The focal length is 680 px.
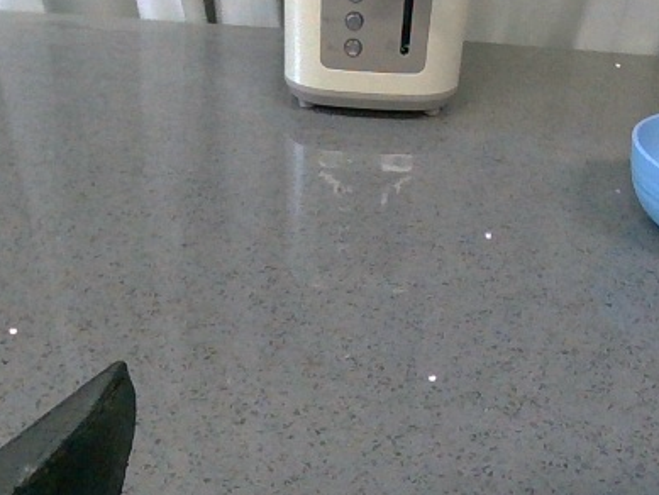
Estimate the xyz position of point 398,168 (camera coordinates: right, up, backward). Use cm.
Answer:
(5.2, 5.8, -50.2)

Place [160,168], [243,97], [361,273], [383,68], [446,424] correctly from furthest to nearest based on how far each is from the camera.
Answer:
[243,97] → [383,68] → [160,168] → [361,273] → [446,424]

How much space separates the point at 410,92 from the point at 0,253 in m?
0.331

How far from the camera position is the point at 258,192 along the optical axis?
465 mm

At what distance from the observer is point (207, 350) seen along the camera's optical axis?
32.3 centimetres

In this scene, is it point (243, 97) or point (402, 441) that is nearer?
point (402, 441)

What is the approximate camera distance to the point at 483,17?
77.2 centimetres

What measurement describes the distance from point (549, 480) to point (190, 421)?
14.7cm

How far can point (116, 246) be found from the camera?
40.0 cm

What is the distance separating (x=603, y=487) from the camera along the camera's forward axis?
0.259 m

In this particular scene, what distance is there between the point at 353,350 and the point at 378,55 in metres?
0.297

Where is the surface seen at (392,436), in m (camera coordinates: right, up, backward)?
(0.026, -0.078, -0.279)

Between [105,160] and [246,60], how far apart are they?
253mm

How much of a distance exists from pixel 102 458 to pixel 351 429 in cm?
20.2

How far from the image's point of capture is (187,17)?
807 mm

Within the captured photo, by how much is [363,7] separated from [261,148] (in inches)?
5.29

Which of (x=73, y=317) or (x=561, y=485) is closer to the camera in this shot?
(x=561, y=485)

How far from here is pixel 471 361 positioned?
322mm

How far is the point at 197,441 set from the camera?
27.2cm

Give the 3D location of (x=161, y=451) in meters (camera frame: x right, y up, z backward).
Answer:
(-0.066, -0.080, -0.268)

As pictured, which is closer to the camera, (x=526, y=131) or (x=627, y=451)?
(x=627, y=451)

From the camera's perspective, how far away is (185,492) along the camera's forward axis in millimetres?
251

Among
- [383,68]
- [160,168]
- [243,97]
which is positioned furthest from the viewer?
[243,97]
